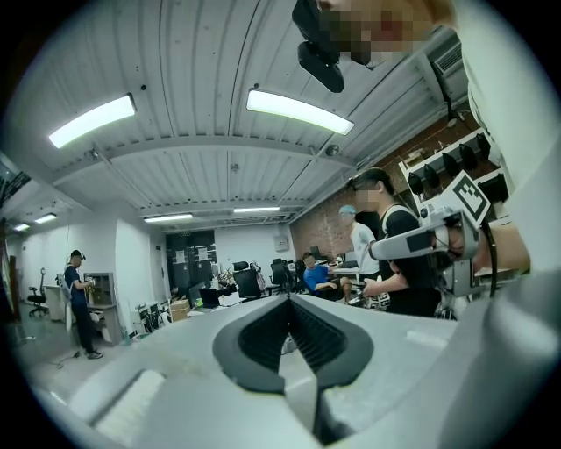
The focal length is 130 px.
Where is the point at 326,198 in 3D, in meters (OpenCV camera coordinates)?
(1.154, -0.731, 3.314)

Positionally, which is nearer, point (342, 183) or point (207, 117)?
point (207, 117)

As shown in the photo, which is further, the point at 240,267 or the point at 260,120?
the point at 240,267

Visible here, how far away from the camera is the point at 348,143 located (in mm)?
1918

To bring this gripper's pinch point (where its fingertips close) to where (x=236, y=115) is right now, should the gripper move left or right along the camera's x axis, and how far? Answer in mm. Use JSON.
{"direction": "left", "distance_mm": 549}

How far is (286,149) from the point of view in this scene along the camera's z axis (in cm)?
174.8

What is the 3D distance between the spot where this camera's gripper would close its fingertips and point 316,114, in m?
1.535

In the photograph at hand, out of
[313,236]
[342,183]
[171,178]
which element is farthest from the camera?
[313,236]

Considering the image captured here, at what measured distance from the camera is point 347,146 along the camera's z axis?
1.999 metres

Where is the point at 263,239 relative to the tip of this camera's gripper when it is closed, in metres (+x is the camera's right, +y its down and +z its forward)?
(-0.661, 0.407, 4.397)

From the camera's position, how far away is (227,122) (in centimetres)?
129.7

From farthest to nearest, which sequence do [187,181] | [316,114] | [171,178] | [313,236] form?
[313,236], [187,181], [171,178], [316,114]

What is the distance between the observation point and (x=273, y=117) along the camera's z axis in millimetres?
1361

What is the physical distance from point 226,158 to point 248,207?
1389 mm

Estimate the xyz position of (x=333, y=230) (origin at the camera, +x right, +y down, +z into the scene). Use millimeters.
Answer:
(1268, 90, 3149)

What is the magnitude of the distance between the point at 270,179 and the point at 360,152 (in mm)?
1909

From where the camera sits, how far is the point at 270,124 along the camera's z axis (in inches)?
57.33

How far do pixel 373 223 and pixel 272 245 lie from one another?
3338mm

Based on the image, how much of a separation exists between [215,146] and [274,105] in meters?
0.899

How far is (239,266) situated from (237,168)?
5.780ft

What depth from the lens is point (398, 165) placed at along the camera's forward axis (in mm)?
1623

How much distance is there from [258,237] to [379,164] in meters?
3.917

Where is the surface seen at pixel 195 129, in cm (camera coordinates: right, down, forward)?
(-107.1, -120.9, 124.6)

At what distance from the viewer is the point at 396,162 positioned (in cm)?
164.0

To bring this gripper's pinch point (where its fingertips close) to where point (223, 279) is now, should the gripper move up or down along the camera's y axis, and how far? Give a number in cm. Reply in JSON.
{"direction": "down", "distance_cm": 101.6}

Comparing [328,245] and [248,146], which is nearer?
[248,146]

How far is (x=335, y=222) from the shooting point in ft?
10.087
